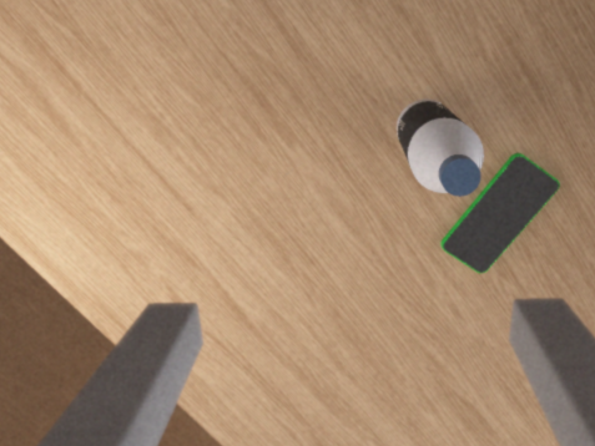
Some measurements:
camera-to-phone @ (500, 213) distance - 55.7cm
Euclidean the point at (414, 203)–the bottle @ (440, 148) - 18.7cm
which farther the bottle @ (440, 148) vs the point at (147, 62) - the point at (147, 62)
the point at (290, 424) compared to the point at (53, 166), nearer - the point at (53, 166)
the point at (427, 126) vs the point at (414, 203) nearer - the point at (427, 126)
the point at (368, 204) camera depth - 57.7cm
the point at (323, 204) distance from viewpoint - 58.2cm
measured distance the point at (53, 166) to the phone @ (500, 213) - 51.0cm
